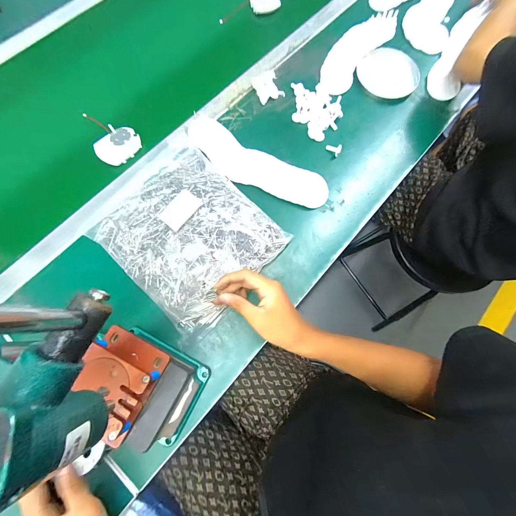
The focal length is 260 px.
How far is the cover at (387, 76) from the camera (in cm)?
54.9
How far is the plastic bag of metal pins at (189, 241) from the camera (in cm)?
41.6
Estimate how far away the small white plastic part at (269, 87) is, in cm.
52.3
